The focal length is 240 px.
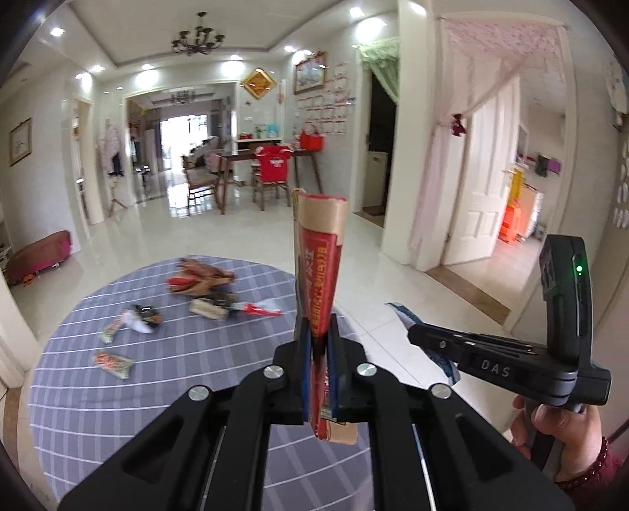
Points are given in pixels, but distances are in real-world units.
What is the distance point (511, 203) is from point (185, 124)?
6051 millimetres

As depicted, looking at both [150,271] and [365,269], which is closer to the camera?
[150,271]

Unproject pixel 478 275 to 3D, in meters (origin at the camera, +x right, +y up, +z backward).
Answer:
(1.479, -0.110, -1.847)

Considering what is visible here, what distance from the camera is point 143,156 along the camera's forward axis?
3713mm

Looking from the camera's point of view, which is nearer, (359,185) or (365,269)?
(365,269)

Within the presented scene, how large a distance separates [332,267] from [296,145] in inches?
143.36

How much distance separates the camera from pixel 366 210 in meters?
3.04

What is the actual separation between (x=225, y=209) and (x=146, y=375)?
10.064 ft

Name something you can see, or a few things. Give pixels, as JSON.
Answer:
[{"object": "sachet", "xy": [400, 310]}]

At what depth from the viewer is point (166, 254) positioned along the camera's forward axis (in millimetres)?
1937

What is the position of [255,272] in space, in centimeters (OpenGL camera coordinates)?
(-11.7, -1.9, -45.7)

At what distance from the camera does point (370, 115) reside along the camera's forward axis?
2458 millimetres

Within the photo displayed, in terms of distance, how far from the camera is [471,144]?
1406 millimetres

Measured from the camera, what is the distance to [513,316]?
1.17 meters

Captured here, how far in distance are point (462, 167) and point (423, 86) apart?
68.7 centimetres

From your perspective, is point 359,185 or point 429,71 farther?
point 359,185

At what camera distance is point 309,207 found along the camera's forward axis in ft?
0.28

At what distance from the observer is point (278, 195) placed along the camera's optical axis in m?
3.48
